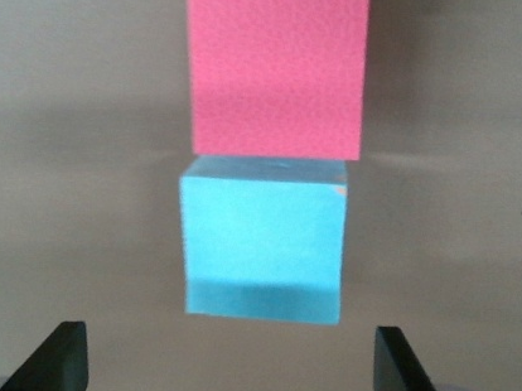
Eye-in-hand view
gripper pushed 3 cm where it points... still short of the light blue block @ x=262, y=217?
no
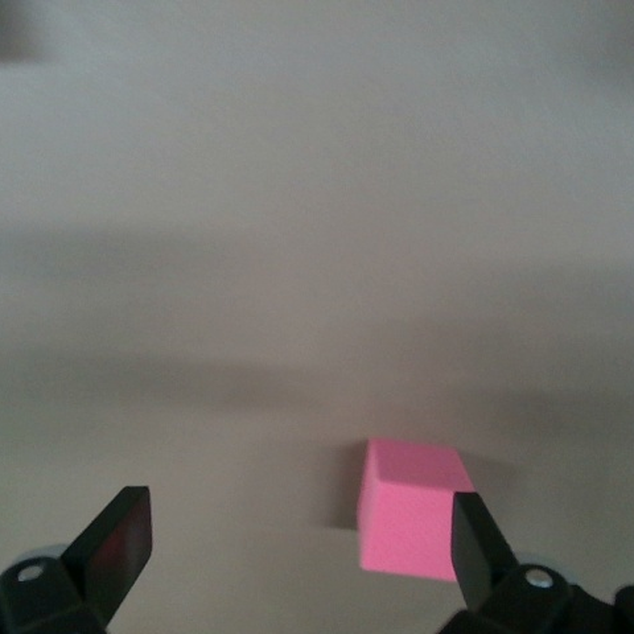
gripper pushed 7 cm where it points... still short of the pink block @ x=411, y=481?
yes
